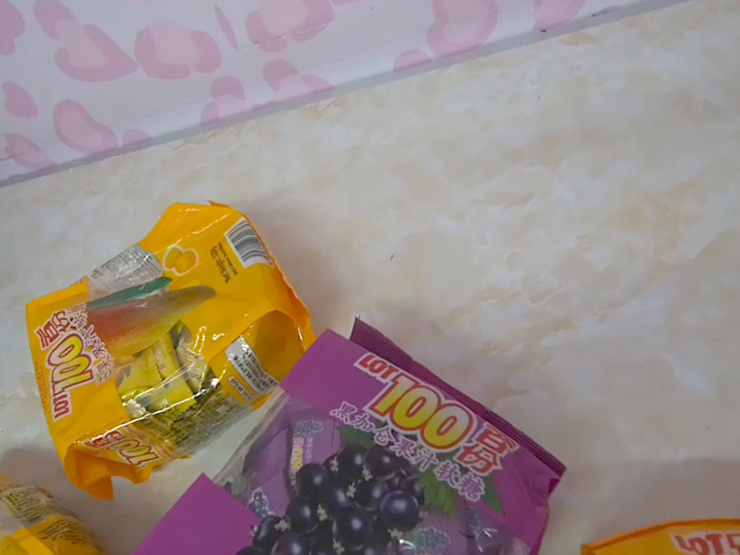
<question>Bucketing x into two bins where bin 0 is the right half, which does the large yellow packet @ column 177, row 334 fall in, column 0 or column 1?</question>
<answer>column 1</answer>
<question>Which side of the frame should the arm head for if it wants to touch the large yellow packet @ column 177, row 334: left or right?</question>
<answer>left</answer>
